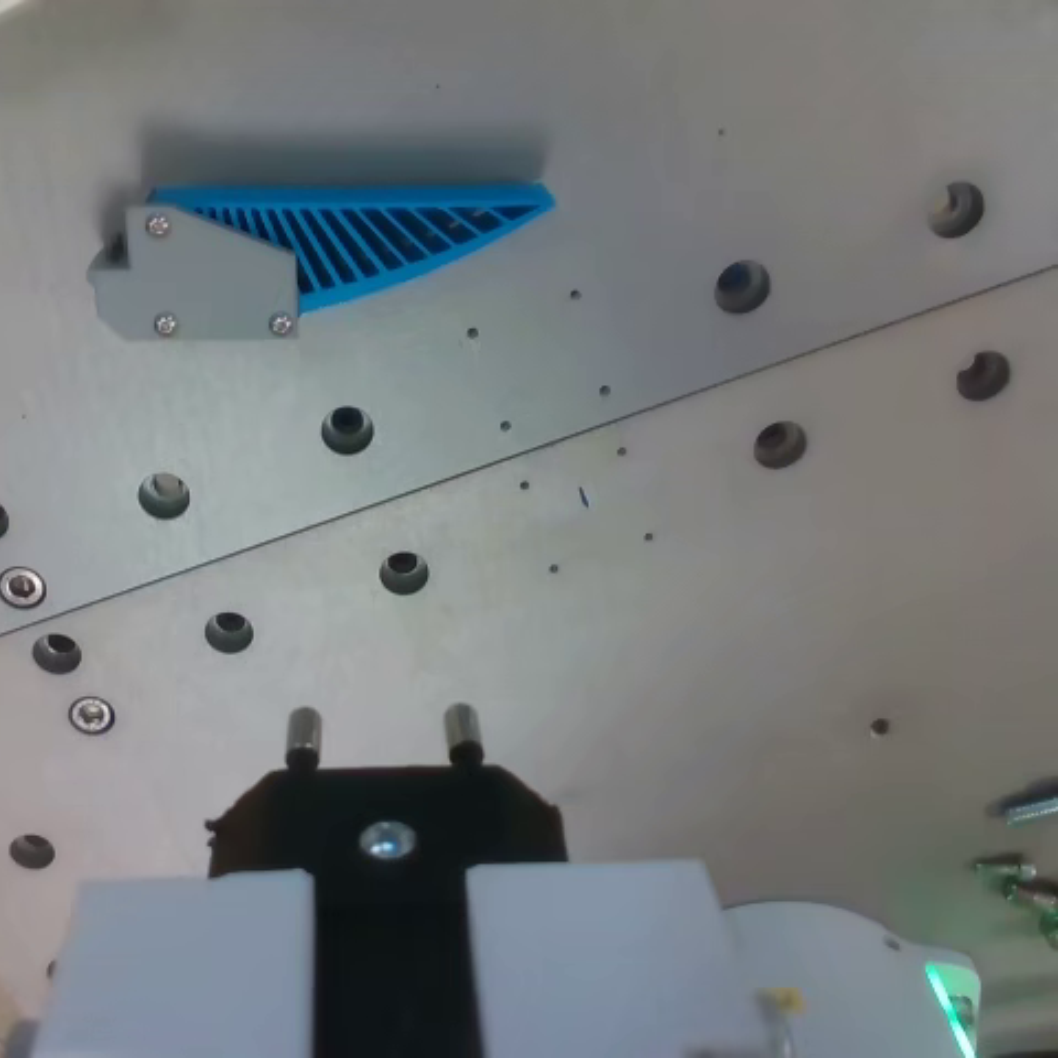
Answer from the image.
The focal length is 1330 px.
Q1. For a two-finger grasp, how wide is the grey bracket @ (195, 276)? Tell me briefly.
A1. The grey bracket @ (195, 276) has a width of 1.5 in.

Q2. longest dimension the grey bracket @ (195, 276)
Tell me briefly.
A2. Tip to tip, the grey bracket @ (195, 276) measures about 2.4 in.

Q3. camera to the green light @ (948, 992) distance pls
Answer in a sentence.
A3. Measured from the camera, the green light @ (948, 992) is 23.2 in away.

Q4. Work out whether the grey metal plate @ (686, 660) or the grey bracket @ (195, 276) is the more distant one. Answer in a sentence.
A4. Measured from the camera, the farther of the grey metal plate @ (686, 660) and the grey bracket @ (195, 276) is the grey metal plate.

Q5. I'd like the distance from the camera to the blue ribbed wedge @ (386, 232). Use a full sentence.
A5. The distance from the camera to the blue ribbed wedge @ (386, 232) comes out to 16.3 in.

